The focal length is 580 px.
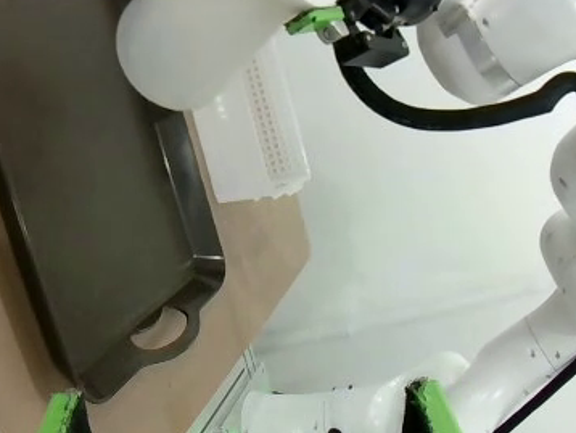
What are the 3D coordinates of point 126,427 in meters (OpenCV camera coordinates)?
(-0.126, 0.168, 0.430)

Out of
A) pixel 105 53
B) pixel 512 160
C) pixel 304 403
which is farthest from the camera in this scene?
pixel 512 160

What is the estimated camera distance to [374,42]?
395mm

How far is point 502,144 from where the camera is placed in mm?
1624

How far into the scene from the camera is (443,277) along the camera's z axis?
1793mm

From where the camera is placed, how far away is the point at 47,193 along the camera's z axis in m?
0.397

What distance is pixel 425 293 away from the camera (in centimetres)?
181.9

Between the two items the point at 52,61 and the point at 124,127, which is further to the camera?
the point at 124,127

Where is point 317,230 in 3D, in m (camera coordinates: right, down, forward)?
(0.094, 0.045, 1.827)

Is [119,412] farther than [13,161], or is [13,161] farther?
[119,412]

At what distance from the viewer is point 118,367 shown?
0.415m

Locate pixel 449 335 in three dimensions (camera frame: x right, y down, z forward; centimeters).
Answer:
(53.3, 38.4, 183.4)

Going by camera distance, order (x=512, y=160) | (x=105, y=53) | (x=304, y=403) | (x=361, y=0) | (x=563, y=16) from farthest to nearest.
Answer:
(x=512, y=160) → (x=304, y=403) → (x=105, y=53) → (x=361, y=0) → (x=563, y=16)

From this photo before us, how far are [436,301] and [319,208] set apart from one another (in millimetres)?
482

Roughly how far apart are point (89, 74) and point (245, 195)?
280mm

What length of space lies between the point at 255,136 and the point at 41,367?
0.398m

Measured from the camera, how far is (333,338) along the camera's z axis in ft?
6.279

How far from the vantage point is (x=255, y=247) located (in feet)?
2.637

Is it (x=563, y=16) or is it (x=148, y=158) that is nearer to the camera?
(x=563, y=16)

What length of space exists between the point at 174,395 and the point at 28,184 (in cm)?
24.5

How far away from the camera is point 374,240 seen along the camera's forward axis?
1805mm

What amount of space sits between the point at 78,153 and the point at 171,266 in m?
0.157

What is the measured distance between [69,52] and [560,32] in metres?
0.384
